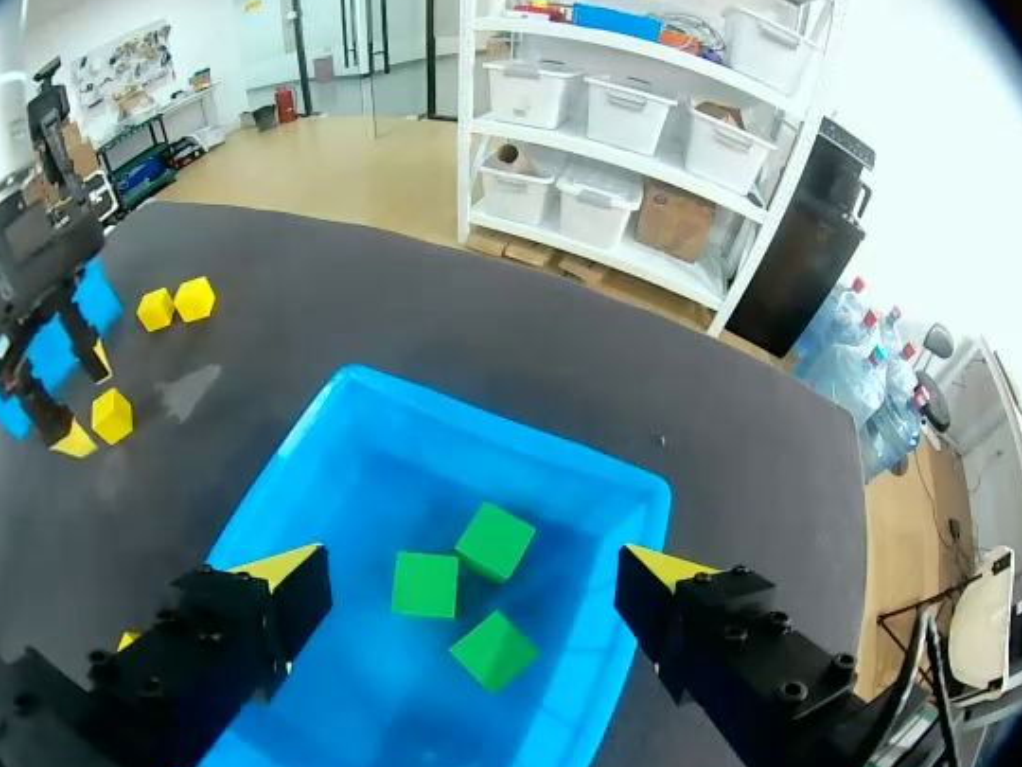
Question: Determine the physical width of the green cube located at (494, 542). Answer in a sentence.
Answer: The real width of the green cube located at (494, 542) is roughly 0.029 meters.

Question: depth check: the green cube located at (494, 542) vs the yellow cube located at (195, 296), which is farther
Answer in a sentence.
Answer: When the green cube located at (494, 542) and the yellow cube located at (195, 296) are compared by camera distance, the farther is the yellow cube.

